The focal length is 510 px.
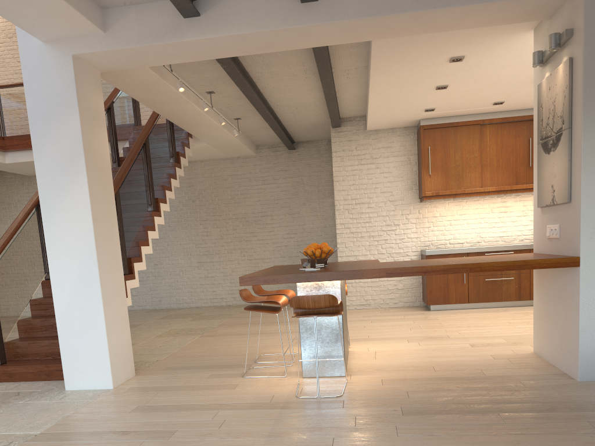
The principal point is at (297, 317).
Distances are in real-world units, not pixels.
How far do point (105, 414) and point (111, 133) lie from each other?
5272 millimetres

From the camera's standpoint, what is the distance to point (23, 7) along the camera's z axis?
3457mm

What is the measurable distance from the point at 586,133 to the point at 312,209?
6.50 meters

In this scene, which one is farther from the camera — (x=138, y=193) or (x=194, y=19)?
(x=138, y=193)

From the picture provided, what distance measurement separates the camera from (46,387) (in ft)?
15.2

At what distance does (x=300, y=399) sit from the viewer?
375cm

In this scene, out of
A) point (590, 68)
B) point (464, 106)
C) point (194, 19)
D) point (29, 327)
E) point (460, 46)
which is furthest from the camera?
point (464, 106)

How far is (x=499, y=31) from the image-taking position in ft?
14.1

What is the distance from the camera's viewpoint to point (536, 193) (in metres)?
4.43

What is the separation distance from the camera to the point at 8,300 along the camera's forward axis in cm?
516

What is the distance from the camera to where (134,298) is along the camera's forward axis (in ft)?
34.2

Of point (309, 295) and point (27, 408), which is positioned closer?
point (309, 295)

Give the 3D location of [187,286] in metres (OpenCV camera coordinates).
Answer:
(-2.22, -0.64, 10.25)

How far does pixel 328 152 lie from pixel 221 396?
6.80 meters

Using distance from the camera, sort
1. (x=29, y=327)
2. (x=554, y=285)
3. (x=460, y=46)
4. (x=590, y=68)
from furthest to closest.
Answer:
(x=29, y=327)
(x=460, y=46)
(x=554, y=285)
(x=590, y=68)

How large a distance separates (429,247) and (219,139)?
3.74 meters

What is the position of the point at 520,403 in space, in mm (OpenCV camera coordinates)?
(1481, 570, 3357)

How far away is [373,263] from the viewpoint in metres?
4.54

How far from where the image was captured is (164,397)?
4047mm

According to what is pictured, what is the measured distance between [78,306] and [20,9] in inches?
86.4

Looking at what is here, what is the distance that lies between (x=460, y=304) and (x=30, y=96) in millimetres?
6013

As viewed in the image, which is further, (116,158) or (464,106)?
(116,158)

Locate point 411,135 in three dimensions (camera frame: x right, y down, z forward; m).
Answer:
(1.77, -2.81, 7.83)
